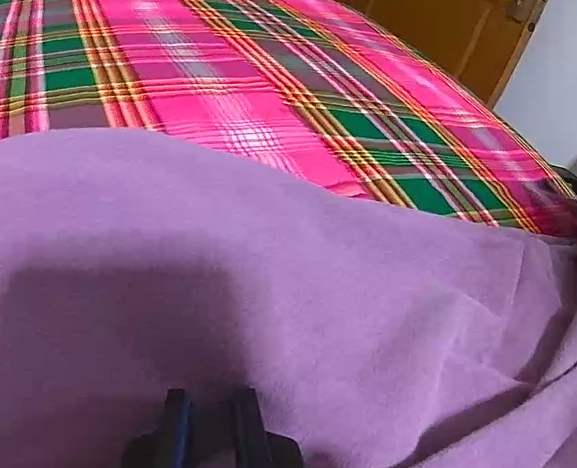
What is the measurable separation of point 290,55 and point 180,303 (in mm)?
326

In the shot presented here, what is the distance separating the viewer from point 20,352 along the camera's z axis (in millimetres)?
103

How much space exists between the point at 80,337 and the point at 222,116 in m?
0.189

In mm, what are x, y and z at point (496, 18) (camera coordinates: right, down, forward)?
(587, -599, 943)

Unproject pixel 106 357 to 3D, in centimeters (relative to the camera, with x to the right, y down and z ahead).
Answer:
(-5.4, 3.6, 11.3)

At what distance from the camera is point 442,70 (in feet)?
1.802

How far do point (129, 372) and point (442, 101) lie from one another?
1.435 ft

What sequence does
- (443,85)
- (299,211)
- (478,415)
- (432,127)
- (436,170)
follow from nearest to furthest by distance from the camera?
(478,415)
(299,211)
(436,170)
(432,127)
(443,85)

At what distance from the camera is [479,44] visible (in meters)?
1.018

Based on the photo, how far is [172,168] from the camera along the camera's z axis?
162mm

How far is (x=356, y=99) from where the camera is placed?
35.3 centimetres

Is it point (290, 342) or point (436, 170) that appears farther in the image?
point (436, 170)

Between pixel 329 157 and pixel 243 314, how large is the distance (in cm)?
15.4

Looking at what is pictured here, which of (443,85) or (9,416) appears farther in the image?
(443,85)

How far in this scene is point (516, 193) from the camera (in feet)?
1.121

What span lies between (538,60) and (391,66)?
91.9cm

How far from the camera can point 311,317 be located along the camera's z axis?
0.488ft

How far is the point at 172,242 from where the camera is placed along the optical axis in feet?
0.458

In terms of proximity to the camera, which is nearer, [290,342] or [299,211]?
[290,342]

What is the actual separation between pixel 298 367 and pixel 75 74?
10.45 inches

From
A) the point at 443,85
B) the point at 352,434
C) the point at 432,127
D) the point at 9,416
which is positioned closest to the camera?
the point at 9,416

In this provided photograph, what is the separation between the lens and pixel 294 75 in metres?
0.351

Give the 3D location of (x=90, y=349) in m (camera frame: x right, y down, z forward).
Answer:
(-0.059, 0.034, 0.112)
